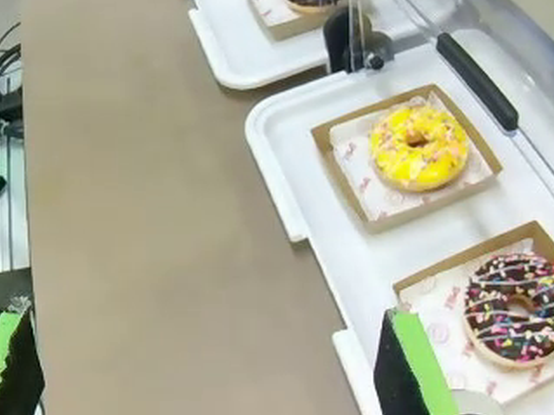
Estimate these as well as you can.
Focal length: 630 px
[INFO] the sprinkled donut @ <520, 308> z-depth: 18.3in.
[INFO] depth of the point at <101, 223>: 25.0in.
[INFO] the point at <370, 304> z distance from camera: 20.8in.
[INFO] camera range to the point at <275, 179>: 23.7in.
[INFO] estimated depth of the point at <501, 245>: 20.5in.
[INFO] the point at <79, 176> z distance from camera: 26.9in.
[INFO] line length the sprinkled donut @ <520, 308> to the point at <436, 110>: 9.0in.
